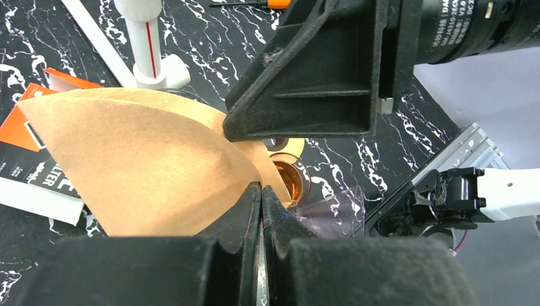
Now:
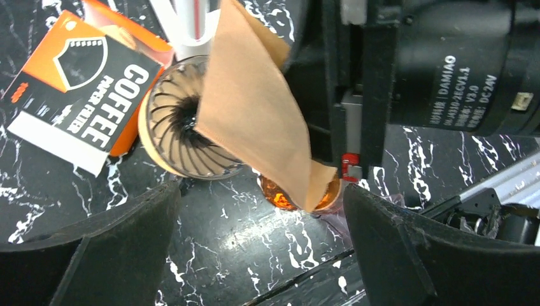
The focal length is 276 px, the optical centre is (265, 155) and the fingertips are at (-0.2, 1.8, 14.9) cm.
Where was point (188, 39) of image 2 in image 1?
[146, 79]
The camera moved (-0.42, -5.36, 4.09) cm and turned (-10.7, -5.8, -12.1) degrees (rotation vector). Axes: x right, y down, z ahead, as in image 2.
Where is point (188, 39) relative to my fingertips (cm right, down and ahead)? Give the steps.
Same point in image 1: (146, 79)
Lens distortion: small
Without the rotation = (146, 79) rotated by (10.7, 5.8, 12.1) degrees = (194, 2)
Disparity in y = 2 − 39 = -37 px
Pixels from centre = 2 − 155 = -153 px
Depth = (focal length × move down − pixels from centre × move ahead) / disparity = (276 × (-5.36) − (-153) × 4.09) / (-37) = (-1479.36 − (-625.77)) / (-37) = -853.59 / (-37) = 23.1 cm
Right of the camera = (x − centre x) × depth / focal length = (188 − 265) × 23.1 / 276 = -6.4 cm
Down from the camera = (y − centre y) × depth / focal length = (39 − 155) × 23.1 / 276 = -9.7 cm
From the fingertips = (right, down, depth) − fingertips = (-6.4, -9.7, 23.1) − (-0.2, 1.8, 14.9) = (-6.2, -11.5, 8.2) cm
Would closing now pinch that exact spot? no
